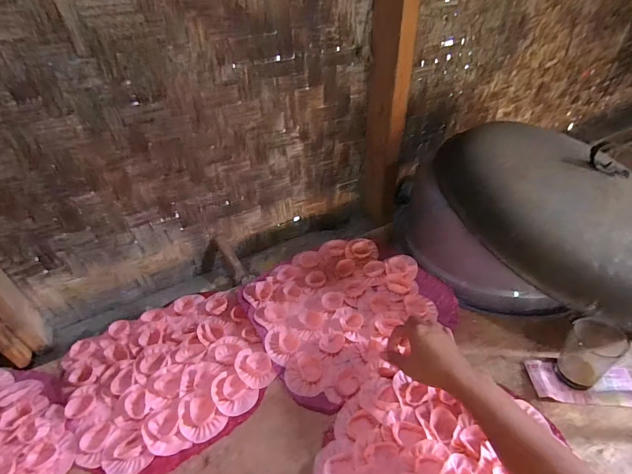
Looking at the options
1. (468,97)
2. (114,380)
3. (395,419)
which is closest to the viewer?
(395,419)

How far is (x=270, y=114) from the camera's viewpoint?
78.6cm

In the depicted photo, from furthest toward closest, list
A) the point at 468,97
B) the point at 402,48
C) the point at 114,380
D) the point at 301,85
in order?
1. the point at 468,97
2. the point at 301,85
3. the point at 402,48
4. the point at 114,380

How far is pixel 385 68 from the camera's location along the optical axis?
2.477 ft

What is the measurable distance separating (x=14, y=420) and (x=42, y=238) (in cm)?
32.4

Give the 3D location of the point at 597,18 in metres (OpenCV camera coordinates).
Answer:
(0.786, -0.610, 1.031)

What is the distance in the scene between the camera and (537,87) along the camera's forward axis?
108.3 cm

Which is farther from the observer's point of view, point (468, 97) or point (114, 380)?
point (468, 97)

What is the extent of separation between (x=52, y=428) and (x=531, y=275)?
2.467 feet

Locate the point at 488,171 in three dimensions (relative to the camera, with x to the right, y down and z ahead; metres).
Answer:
(0.288, -0.110, 0.615)

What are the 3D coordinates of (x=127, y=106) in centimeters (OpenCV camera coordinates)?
(-33.0, -22.9, 65.1)

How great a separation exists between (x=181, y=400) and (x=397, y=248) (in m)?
0.515

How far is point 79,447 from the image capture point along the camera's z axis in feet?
1.755

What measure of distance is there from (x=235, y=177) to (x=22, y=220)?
39.7 cm

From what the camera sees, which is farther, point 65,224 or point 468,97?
point 468,97

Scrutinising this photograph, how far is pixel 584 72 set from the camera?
117.4 cm

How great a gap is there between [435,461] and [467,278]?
316 millimetres

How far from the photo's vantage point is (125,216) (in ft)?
2.491

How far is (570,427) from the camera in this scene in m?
0.505

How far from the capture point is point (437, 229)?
27.36 inches

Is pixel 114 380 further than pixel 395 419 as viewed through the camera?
Yes

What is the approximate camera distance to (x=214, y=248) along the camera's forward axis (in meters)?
0.912

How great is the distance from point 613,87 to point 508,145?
1041 millimetres
